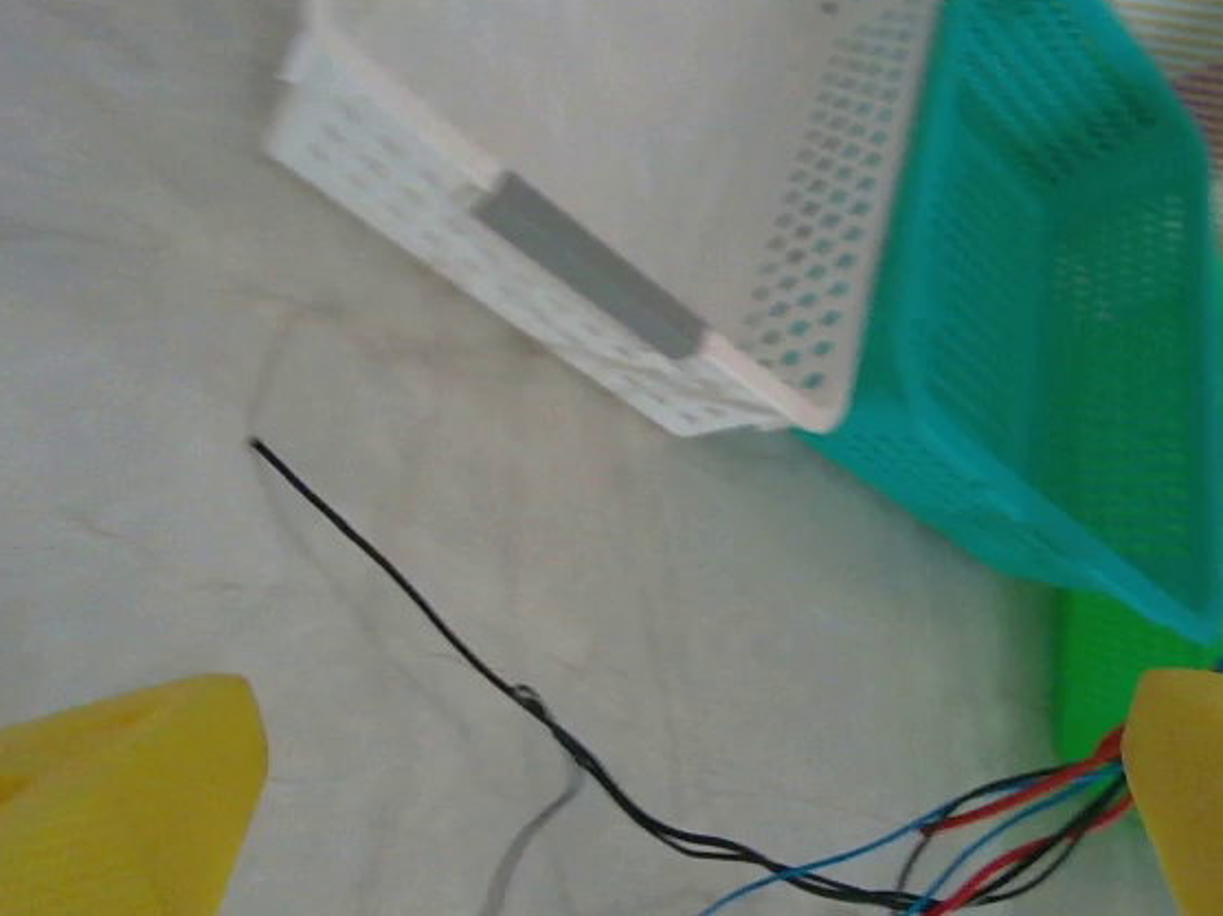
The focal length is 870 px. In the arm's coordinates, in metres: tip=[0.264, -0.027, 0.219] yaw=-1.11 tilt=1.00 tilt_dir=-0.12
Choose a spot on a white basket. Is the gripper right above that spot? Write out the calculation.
White basket: at (618, 86)
Going straight down, the gripper lands at: (213, 699)
Error right in the picture ≈ 0.120 m
Error up in the picture ≈ 0.256 m
Picture right, in the arm's axes = (cos(yaw), sin(yaw)) = (cos(-1.11), sin(-1.11)) = (0.445, -0.896)
Picture up, in the arm's axes = (-sin(yaw), cos(yaw)) = (0.896, 0.445)
Move = error right × picture right + error up × picture up = 0.120 × (0.445, -0.896) + 0.256 × (0.896, 0.445) = (0.283, 0.006) m
Target = tip + move = (0.264, -0.027) + (0.283, 0.006) = (0.547, -0.021) m
Length of the move = √(0.283² + 0.006²) = 0.283 m
Lined up (within 0.02 m)? 0.283 ≥ 0.02, so no
